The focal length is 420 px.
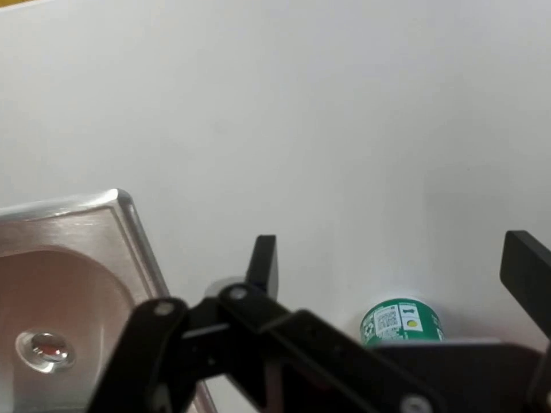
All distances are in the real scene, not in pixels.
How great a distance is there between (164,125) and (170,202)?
0.154 feet

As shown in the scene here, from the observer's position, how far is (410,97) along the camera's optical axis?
0.215 m

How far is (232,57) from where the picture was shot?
0.721ft

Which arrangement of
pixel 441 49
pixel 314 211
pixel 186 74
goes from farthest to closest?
pixel 314 211 → pixel 186 74 → pixel 441 49

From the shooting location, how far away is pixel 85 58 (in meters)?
0.231

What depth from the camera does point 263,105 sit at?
228 mm

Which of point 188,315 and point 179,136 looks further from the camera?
point 179,136

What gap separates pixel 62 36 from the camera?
22.8cm

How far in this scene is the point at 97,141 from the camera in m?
0.250

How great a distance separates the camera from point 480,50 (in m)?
0.201

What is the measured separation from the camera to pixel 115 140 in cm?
24.8

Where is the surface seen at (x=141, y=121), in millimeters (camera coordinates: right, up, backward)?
(-74, 47, -241)

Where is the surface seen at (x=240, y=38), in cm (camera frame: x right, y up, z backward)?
(-1.7, 8.5, -21.5)

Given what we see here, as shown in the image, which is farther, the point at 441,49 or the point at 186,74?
the point at 186,74

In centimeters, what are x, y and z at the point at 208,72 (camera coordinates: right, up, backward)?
(-3.5, 7.0, -22.5)

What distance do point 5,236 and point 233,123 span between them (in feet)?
0.549

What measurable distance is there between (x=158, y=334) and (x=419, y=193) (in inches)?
7.03

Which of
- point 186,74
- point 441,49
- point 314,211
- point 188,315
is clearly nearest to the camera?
point 188,315

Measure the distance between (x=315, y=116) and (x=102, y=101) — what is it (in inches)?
4.59

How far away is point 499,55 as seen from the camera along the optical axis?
20.1 centimetres

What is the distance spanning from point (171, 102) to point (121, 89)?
0.089 ft

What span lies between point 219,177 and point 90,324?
16.7 centimetres

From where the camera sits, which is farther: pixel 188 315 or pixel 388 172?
pixel 388 172
